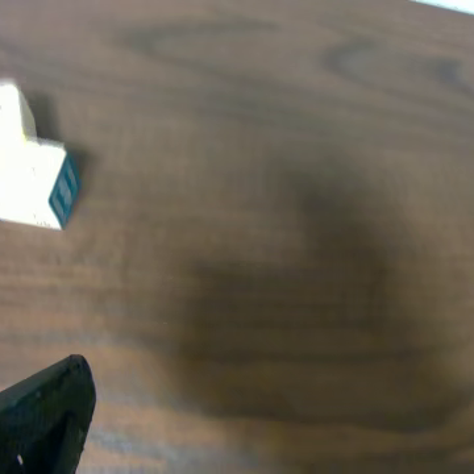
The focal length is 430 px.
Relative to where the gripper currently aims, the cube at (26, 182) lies 12.3 cm to the left and 1.3 cm up.
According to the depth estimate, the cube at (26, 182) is 19.3 cm from the camera.
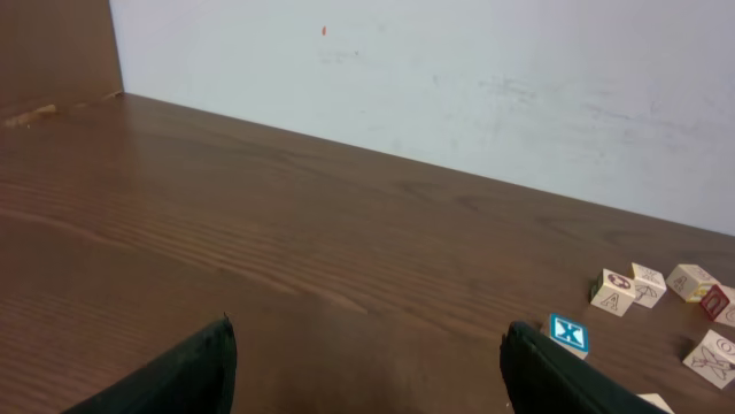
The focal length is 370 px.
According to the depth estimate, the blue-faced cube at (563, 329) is 30.2 cm from the camera.
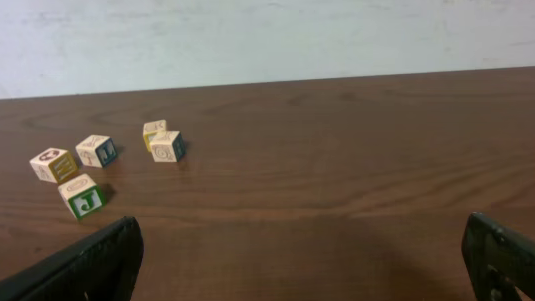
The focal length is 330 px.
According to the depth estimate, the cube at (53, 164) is 37.7 cm from the camera.
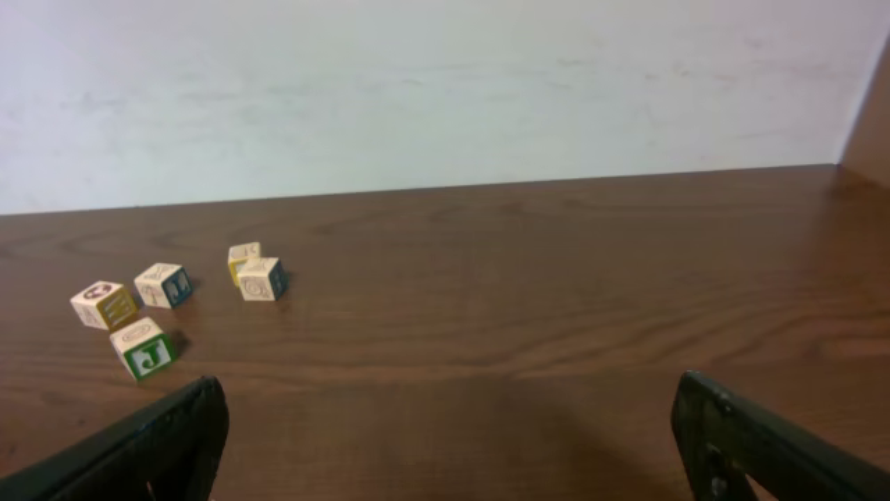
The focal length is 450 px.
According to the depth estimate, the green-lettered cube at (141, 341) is 32.9 cm from the camera.
